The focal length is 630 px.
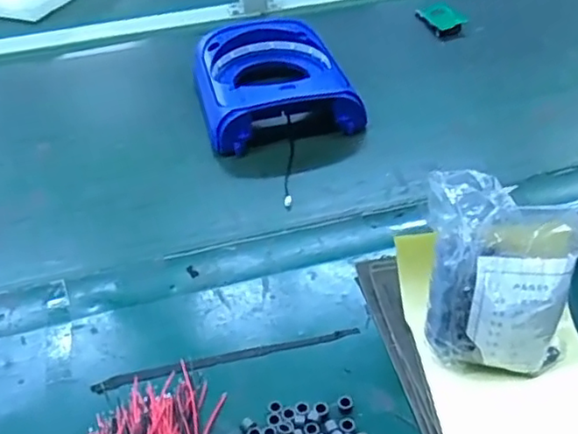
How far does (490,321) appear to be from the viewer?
0.408 m

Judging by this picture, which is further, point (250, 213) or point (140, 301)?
point (250, 213)

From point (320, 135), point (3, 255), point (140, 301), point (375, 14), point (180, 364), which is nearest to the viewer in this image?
point (180, 364)

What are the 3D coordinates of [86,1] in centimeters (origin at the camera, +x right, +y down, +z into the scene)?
(-33.6, -35.7, 103.4)

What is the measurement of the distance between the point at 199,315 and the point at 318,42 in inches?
16.16

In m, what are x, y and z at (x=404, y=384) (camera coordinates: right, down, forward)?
(0.081, 0.118, 0.442)

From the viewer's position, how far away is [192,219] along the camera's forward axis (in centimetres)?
59.7

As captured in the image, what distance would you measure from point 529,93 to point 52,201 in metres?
0.564

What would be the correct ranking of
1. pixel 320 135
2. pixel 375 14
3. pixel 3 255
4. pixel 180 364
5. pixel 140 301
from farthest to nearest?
pixel 375 14 > pixel 320 135 > pixel 3 255 > pixel 140 301 > pixel 180 364

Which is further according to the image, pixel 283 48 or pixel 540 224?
pixel 283 48

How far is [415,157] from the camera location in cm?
66.7

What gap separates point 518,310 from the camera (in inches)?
15.88

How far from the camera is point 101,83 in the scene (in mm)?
998

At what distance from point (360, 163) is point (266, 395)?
303mm

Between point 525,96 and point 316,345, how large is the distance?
456 mm

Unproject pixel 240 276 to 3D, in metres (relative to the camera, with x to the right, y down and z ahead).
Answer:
(-0.041, 0.050, 0.534)

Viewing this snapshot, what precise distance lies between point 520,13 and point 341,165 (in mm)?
426

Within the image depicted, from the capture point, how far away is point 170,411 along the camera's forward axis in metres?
0.426

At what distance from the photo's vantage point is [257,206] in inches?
23.99

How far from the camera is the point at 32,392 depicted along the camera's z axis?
1.490 feet

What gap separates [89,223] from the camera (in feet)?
1.982

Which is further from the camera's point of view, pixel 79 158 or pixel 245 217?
pixel 79 158

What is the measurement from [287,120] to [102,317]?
12.37 inches
